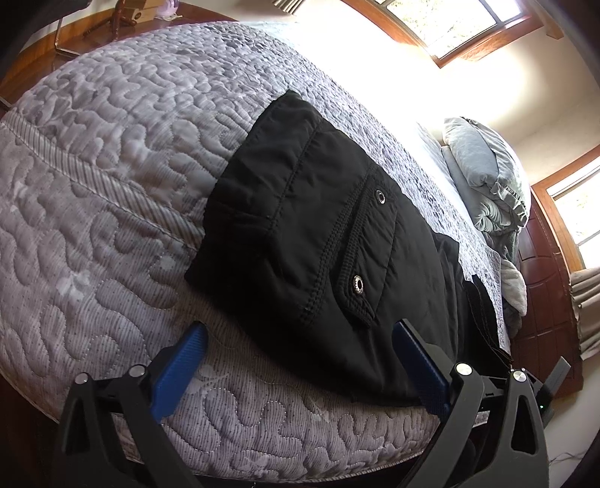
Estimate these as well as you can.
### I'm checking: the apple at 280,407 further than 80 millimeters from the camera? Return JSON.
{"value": null}

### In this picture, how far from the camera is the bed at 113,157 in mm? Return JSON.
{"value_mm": 103}

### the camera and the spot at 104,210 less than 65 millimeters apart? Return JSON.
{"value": false}

